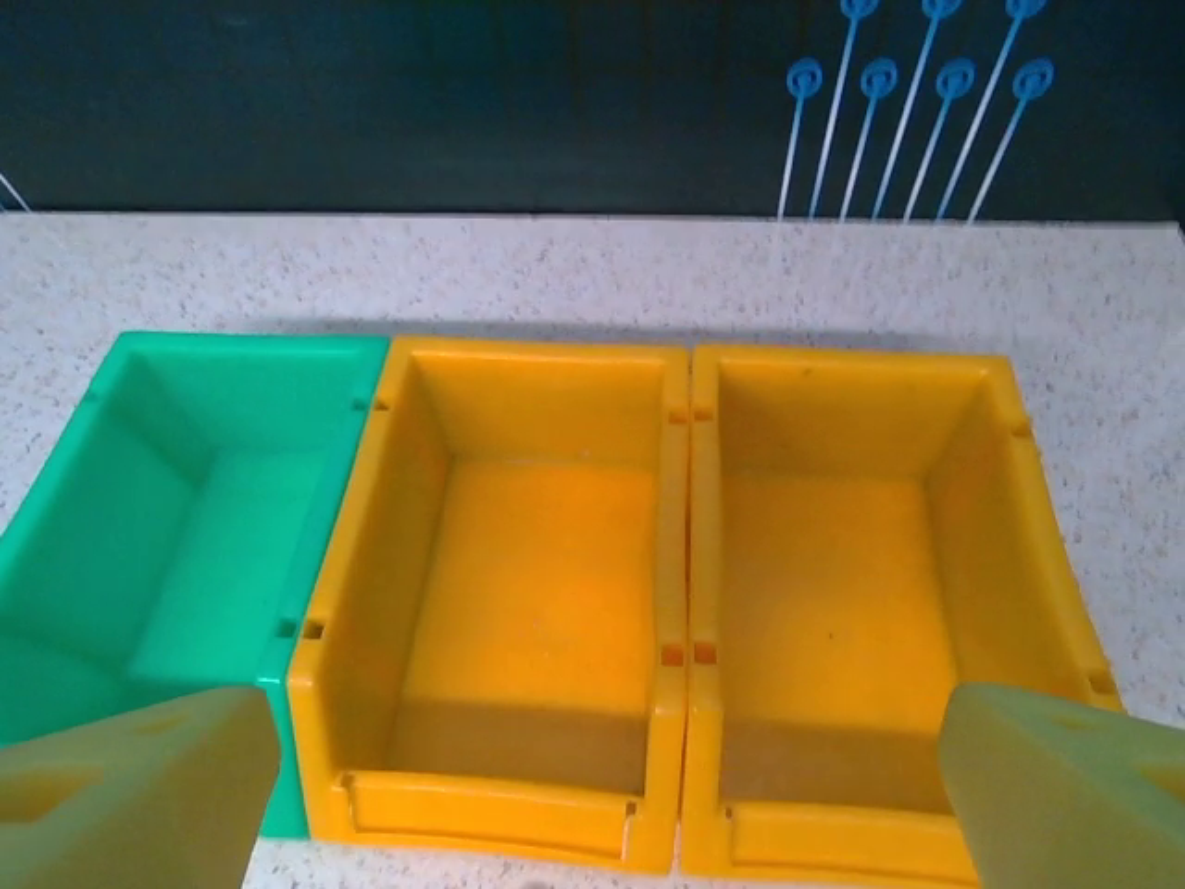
### how wide the yellow bin located at 487,676 is? [inches] Number only.
4.7

### How far does the yellow bin located at 487,676 extend at its longest? [inches] Number only.
7.2

### Give me the range from the camera to the yellow bin located at 487,676. [inches] Number only.
11.5

